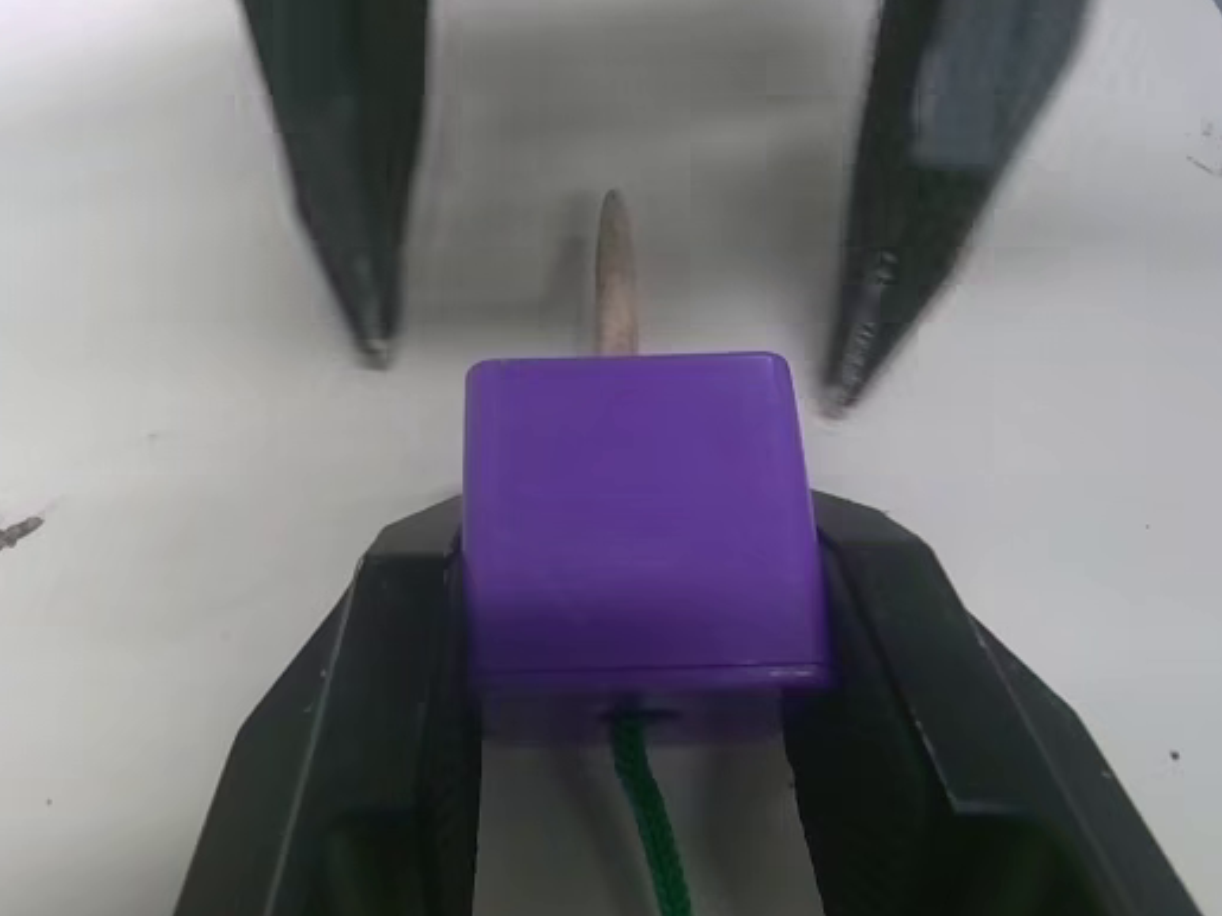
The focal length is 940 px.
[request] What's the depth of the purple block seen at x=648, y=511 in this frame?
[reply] 7.4 cm
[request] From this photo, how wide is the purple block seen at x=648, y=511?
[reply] 2.8 cm
